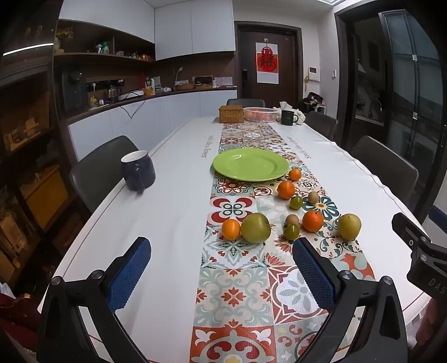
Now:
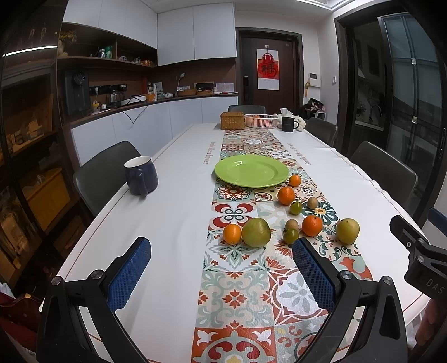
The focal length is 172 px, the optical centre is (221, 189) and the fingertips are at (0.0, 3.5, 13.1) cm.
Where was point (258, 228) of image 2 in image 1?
[257, 224]
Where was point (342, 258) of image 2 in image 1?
[343, 254]
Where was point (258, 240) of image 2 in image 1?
[257, 236]
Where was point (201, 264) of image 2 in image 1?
[199, 261]
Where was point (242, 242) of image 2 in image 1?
[241, 238]
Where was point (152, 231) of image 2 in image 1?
[149, 227]
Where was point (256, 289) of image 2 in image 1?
[255, 287]
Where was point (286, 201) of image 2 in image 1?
[286, 195]
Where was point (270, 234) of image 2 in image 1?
[269, 230]
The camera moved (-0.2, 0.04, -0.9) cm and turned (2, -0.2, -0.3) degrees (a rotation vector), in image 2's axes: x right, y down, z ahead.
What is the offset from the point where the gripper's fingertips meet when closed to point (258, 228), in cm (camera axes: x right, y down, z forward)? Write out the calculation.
Same point in image 1: (257, 224)
Lens distortion: small
With the camera's turn undone = (257, 224) rotated by (-2, 0.2, 0.3) degrees = (258, 231)
Disparity in y = 231 - 228 = 3 px, too small to triangulate
Estimated depth ≈ 25.8 cm
Right of the camera ≈ 5.6 cm
Down from the camera ≈ 6.1 cm
From the fingertips = (right, down, depth) - fingertips = (5.6, 6.1, 25.8) - (0.0, 3.5, 13.1) = (5.6, 2.6, 12.7) cm
Between the fingers? no
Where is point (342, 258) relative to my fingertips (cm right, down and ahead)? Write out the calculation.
Same point in image 1: (343, 254)
Lens distortion: too large to triangulate
Estimated depth ≈ 22.8 cm
Right of the camera ≈ 21.1 cm
Down from the camera ≈ 12.0 cm
From the fingertips = (right, down, depth) - fingertips = (21.1, 12.0, 22.8) - (0.0, 3.5, 13.1) = (21.1, 8.5, 9.7) cm
Between the fingers? no
